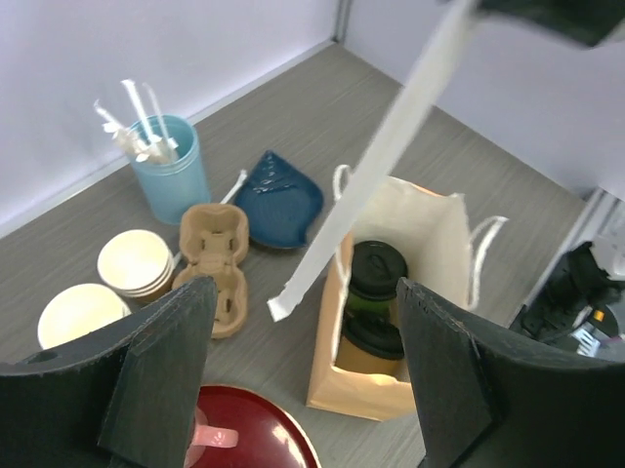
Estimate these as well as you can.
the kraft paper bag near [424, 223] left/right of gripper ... right
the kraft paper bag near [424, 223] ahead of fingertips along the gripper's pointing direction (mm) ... 234
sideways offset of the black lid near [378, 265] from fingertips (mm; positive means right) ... +89
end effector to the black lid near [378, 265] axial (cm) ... 20.6
